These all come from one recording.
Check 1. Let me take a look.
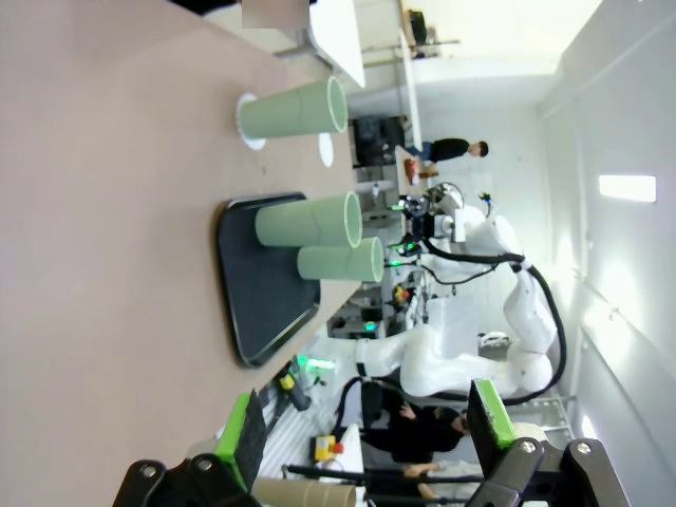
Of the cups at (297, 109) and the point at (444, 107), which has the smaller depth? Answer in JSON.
{"answer": "cups at (297, 109)"}
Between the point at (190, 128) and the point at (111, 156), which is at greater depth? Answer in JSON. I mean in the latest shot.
{"answer": "point at (190, 128)"}
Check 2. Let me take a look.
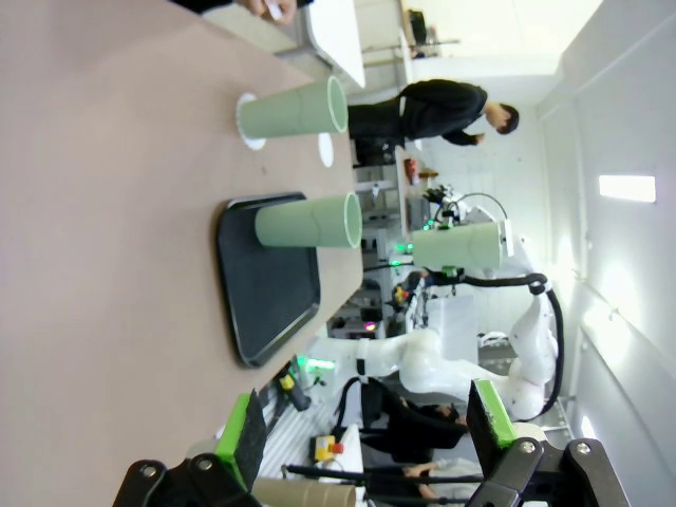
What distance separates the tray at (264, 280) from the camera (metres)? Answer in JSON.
{"answer_m": 0.641}
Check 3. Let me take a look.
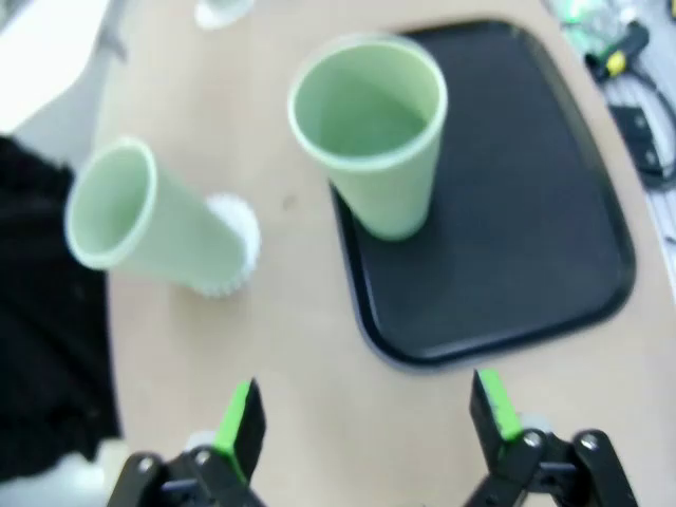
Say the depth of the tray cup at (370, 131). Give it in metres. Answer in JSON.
{"answer_m": 0.288}
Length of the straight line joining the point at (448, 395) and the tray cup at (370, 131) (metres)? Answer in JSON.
{"answer_m": 0.226}
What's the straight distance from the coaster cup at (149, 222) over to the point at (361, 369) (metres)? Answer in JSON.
{"answer_m": 0.211}
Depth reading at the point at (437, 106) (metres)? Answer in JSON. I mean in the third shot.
{"answer_m": 0.196}
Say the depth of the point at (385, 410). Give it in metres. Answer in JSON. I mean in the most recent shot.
{"answer_m": 0.313}
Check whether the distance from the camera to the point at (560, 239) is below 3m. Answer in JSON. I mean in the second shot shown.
{"answer": false}
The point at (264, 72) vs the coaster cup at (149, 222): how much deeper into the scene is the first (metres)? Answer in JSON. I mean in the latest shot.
{"answer_m": 0.200}
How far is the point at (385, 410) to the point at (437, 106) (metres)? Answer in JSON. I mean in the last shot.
{"answer_m": 0.245}
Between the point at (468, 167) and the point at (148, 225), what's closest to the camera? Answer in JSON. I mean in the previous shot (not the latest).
{"answer": "point at (148, 225)"}
